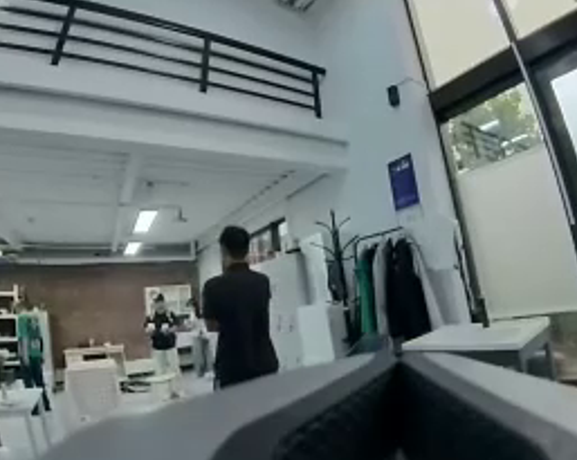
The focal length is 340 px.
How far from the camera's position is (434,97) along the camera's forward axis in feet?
9.03

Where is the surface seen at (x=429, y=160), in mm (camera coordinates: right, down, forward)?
(1166, -583, 2626)

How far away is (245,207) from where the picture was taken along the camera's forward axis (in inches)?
223.01

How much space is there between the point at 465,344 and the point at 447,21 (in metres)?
3.01

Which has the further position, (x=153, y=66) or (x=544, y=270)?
(x=153, y=66)

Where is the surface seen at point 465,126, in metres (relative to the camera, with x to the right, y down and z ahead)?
(1.536, -0.918, 2.614)

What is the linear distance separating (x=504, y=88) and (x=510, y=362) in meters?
2.19

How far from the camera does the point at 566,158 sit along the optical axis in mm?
1816

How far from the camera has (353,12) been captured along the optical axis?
3465 mm

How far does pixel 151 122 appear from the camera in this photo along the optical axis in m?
2.67

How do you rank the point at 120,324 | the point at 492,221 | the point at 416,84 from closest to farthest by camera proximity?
the point at 492,221 < the point at 416,84 < the point at 120,324

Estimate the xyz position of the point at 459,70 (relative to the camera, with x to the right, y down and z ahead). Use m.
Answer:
(1.502, -1.480, 2.611)

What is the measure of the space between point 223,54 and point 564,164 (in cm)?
332.3

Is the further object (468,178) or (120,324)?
(120,324)

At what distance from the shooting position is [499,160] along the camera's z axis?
2347 millimetres

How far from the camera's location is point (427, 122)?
273.9cm

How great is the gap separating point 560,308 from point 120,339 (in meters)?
7.43

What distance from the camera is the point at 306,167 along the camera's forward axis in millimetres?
3472

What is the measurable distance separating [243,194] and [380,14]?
3109mm

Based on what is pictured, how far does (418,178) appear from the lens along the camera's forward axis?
2677 mm

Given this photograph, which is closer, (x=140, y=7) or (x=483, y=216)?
(x=483, y=216)

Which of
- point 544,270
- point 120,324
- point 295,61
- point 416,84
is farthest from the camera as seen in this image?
point 120,324

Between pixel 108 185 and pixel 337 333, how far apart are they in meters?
3.14
